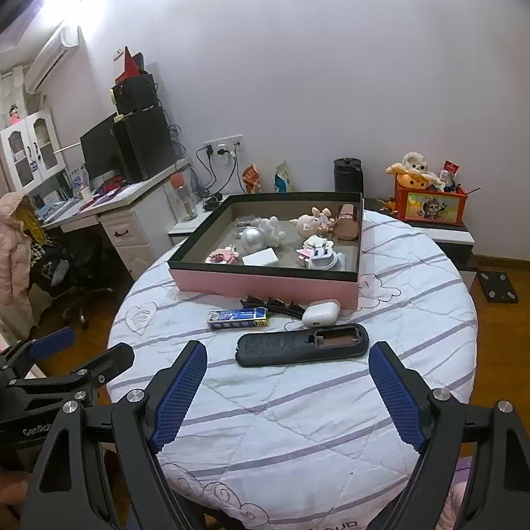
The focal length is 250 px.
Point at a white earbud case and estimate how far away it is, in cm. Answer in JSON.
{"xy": [321, 312], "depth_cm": 28.9}
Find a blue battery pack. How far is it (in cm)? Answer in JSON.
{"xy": [237, 318], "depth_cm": 31.6}
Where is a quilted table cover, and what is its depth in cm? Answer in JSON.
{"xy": [291, 428], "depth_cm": 21.0}
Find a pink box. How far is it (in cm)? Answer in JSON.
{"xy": [265, 283], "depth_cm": 32.7}
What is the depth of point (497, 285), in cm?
111.9
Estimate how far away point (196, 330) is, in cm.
32.3
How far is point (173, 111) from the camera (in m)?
1.113
